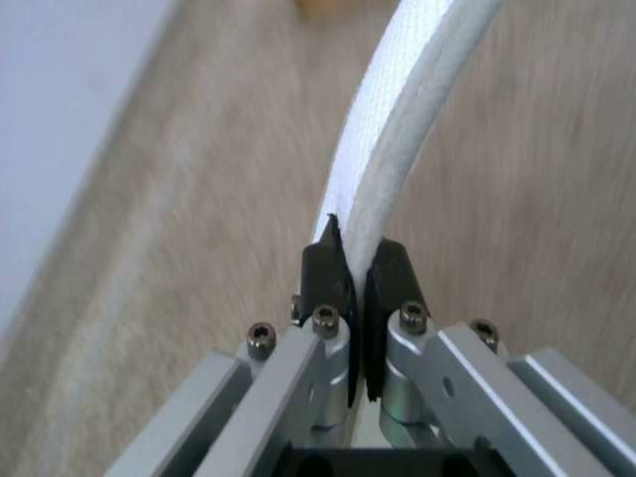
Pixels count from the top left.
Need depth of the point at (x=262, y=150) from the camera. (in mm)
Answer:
~388 millimetres
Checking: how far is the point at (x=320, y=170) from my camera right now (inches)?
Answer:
~13.1 inches
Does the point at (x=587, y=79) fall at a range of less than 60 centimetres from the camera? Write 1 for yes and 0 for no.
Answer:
1
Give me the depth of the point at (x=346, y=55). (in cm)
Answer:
~38.2 centimetres
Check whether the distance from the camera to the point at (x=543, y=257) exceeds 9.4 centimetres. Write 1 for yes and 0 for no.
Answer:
1
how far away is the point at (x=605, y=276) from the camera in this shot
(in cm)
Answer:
~19.4 centimetres
